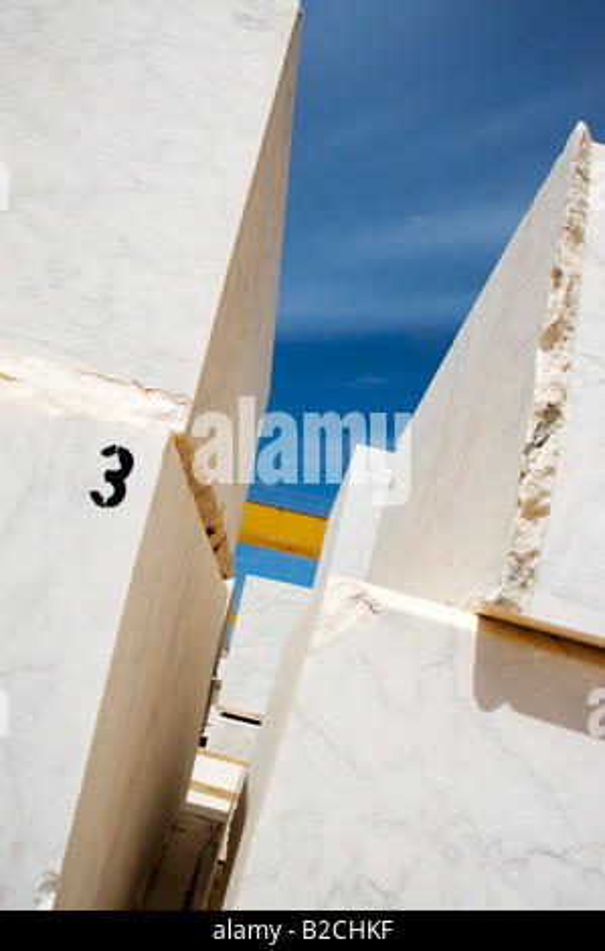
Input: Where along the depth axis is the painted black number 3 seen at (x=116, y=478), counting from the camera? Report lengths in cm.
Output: 168.7 centimetres.
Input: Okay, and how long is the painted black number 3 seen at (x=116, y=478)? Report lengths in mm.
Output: 140 millimetres.
